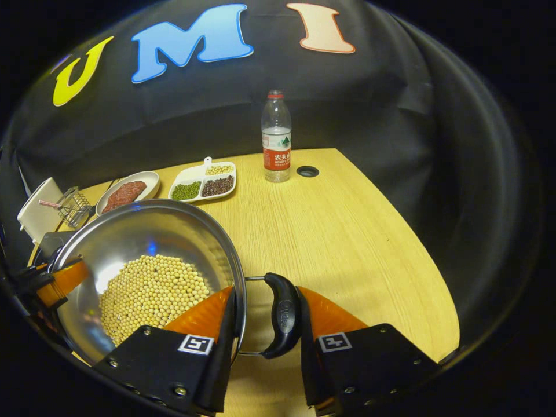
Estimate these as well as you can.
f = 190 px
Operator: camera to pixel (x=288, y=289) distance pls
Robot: About 11.9 cm.
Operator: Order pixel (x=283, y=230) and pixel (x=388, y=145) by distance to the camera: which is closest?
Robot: Pixel (x=283, y=230).
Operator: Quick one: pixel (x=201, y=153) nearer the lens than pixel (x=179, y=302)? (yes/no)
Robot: No.
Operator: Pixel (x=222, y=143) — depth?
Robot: About 49.7 cm.
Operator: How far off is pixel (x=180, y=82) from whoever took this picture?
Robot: About 33.7 cm.
